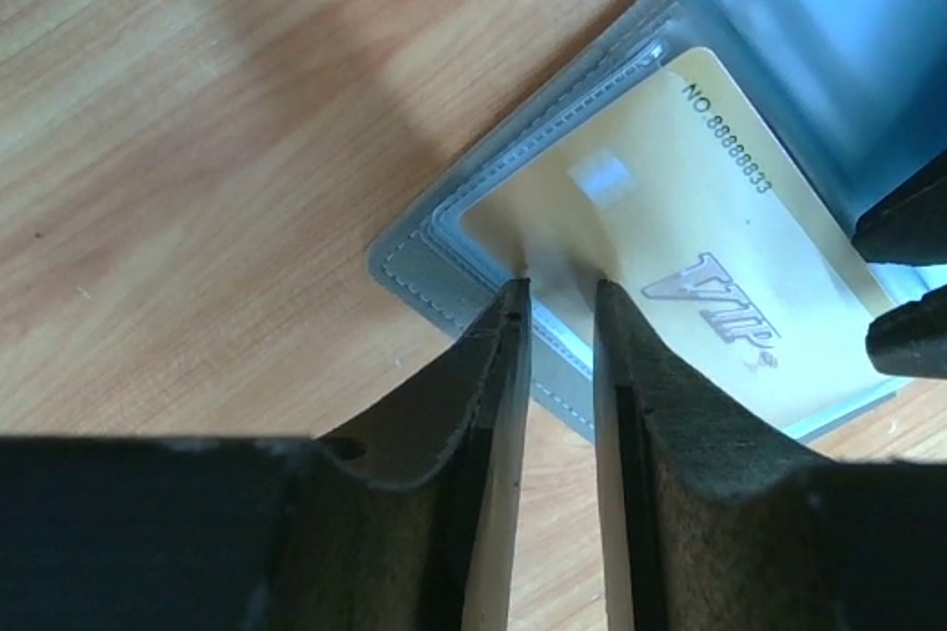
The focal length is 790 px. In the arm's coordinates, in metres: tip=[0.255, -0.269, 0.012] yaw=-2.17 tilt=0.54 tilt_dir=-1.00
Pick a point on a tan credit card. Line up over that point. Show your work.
Tan credit card: pixel (666, 203)
Where the gripper would land: (556, 292)
Offset right in the image ≈ 0.020 m
Offset up in the image ≈ 0.019 m
Image right, in the arm's axes = (cos(yaw), sin(yaw)) = (cos(-2.17), sin(-2.17)) = (-0.564, -0.826)
Image up, in the arm's axes = (-sin(yaw), cos(yaw)) = (0.826, -0.564)
Move = offset right · image right + offset up · image up = 0.020 · (-0.564, -0.826) + 0.019 · (0.826, -0.564) = (0.004, -0.027) m
Goal = tip + move = (0.255, -0.269) + (0.004, -0.027) = (0.259, -0.296) m
Length of the move = √(0.004² + (-0.027)²) = 0.027 m
Lined up before moving (within 0.02 m)? 0.027 ≥ 0.02, so no
